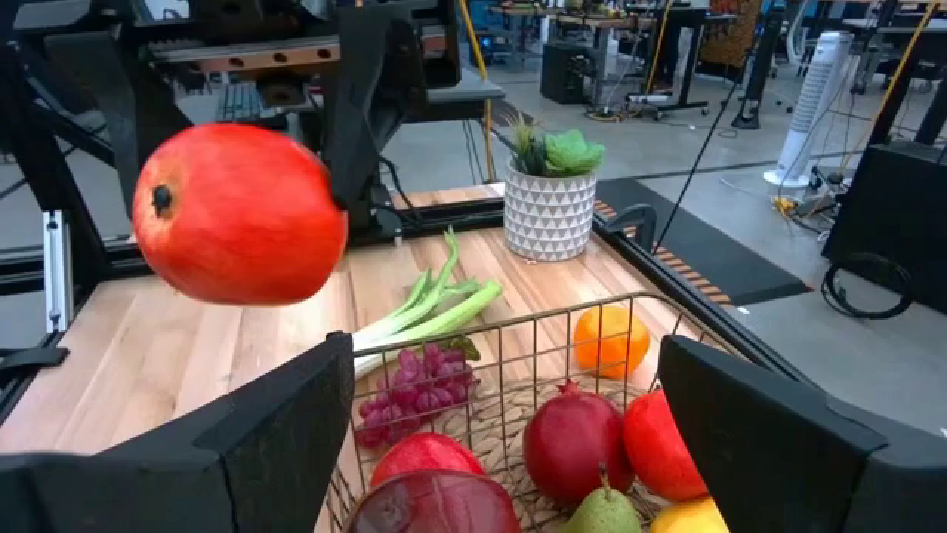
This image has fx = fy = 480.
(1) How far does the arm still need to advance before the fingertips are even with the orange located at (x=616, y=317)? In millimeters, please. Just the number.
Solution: 320
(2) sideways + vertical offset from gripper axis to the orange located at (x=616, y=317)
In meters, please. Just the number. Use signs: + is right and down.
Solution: (0.129, 0.149)
